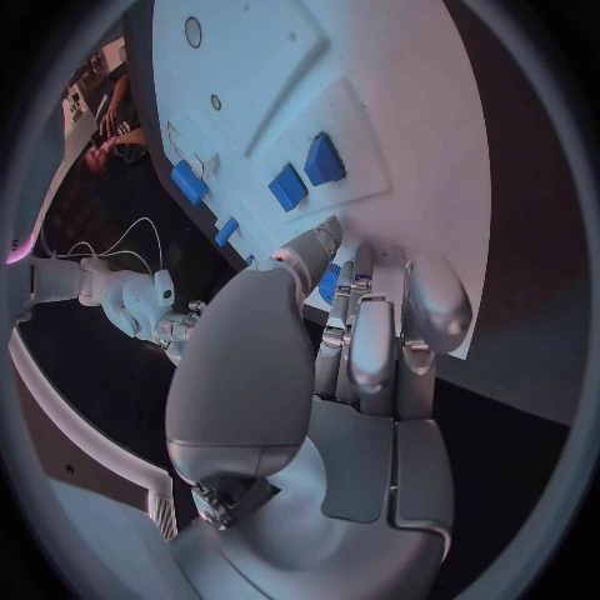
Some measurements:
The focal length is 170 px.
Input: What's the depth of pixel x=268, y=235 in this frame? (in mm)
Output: Approximately 233 mm.
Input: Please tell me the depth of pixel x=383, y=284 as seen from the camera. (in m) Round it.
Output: Maybe 0.16 m.
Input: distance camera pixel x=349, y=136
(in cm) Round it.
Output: Pixel x=349, y=136 sits about 7 cm away.
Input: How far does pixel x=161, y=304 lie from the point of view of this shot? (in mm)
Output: 281 mm, roughly.
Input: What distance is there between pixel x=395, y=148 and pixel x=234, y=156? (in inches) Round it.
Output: Estimated: 6 in.
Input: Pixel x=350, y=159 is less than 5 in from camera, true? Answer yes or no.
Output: yes
